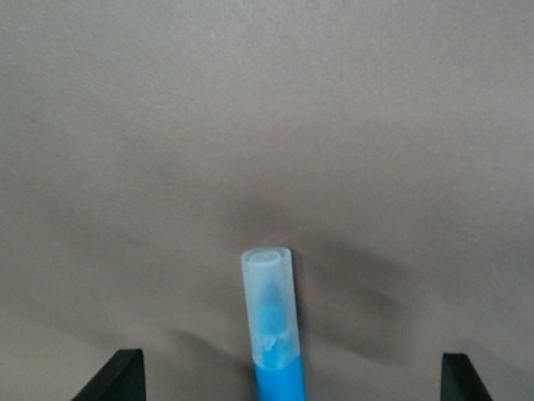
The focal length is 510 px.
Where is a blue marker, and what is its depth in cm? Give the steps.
Location: (266, 267)
Edges: (255, 373), (301, 368)
Span in pixels = sqrt((301 - 255)^2 + (373 - 368)^2) = 46 px
True span ≈ 1.5 cm
Depth = focal length * true span / span in pixels = 510 * 1.5 / 46 = 16.6 cm
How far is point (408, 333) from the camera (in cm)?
16.8
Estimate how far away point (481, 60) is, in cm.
14.7
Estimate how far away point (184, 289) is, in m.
0.168
